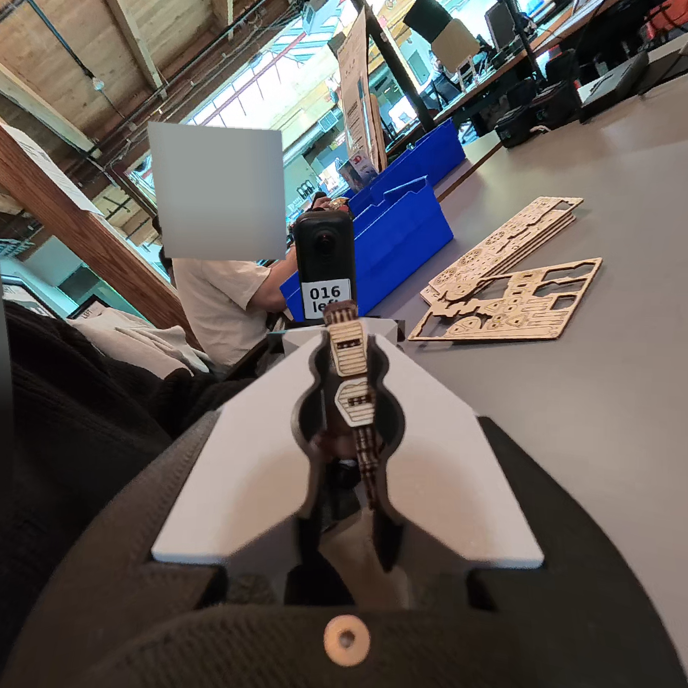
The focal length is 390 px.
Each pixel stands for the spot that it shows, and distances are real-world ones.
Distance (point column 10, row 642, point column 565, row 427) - 294 mm.
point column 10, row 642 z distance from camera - 163 mm.
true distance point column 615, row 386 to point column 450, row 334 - 165 mm.
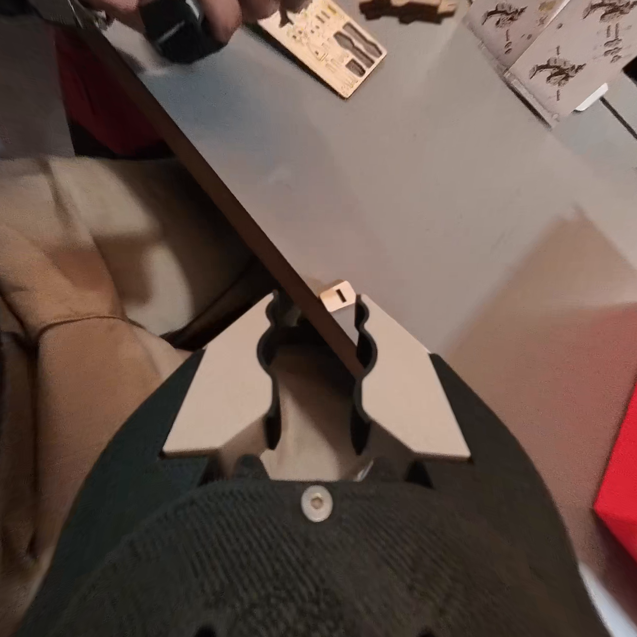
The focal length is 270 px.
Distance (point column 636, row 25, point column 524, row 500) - 471 mm.
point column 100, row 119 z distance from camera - 737 mm.
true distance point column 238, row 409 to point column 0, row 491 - 156 mm.
